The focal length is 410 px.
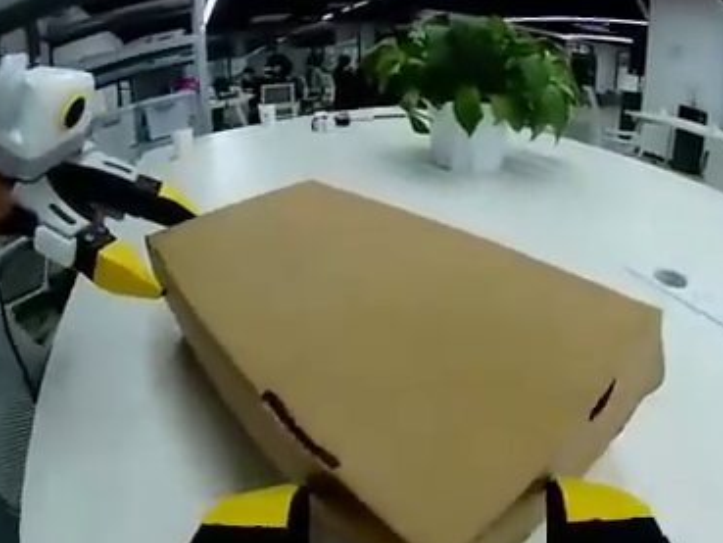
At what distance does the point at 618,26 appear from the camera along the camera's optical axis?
4.394 meters

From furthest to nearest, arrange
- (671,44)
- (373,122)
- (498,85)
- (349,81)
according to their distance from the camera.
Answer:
(671,44)
(349,81)
(373,122)
(498,85)

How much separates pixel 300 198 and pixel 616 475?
27.3cm

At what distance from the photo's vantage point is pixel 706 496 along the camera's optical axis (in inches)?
5.54

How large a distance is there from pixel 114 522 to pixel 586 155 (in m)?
1.055

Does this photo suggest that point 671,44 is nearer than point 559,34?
Yes

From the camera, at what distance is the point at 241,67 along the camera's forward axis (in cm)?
598.8

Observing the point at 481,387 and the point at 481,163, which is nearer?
the point at 481,387

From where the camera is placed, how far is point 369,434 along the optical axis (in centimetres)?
10.9

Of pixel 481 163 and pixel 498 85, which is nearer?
pixel 498 85

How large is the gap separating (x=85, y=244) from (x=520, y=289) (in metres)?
0.242

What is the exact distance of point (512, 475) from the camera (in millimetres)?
91

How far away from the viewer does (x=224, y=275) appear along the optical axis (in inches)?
8.11

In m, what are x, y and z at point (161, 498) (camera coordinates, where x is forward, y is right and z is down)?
(0.188, -0.118, 0.123)

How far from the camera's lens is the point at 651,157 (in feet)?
11.643

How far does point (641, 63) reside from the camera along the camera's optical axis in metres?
4.194

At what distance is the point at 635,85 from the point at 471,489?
20.338 ft

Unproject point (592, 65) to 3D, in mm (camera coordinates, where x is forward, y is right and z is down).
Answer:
(4880, 3258, -3166)

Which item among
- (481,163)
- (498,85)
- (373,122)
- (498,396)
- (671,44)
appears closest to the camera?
(498,396)

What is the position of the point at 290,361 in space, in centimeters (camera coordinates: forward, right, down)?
(14.1, -2.5, 3.1)

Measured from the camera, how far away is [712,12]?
2.965 metres

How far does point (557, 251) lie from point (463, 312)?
12.26 inches

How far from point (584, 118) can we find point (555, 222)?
5.101 m
